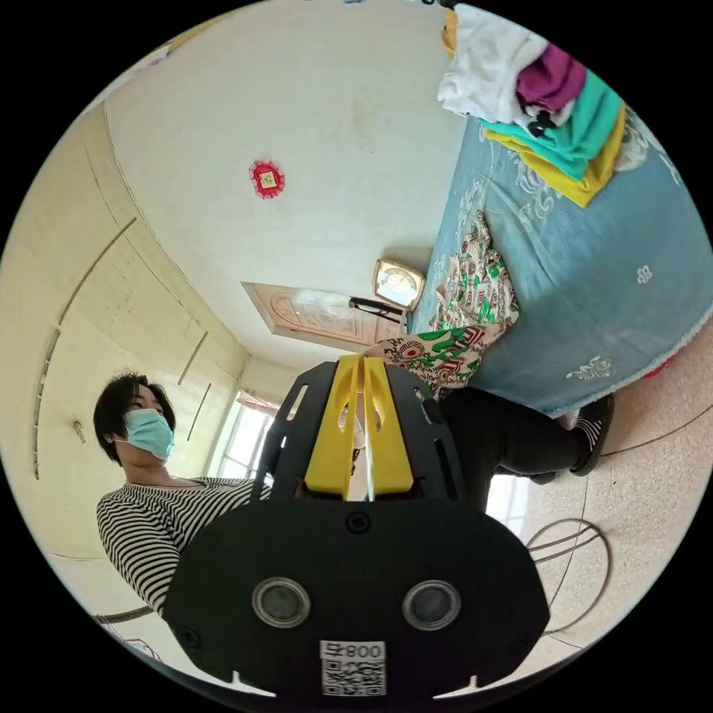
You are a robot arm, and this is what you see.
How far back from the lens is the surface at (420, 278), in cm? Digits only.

127.5

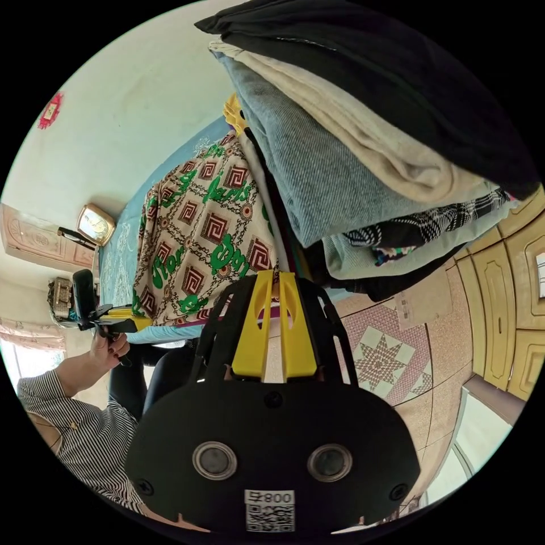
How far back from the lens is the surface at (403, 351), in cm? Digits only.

61.3

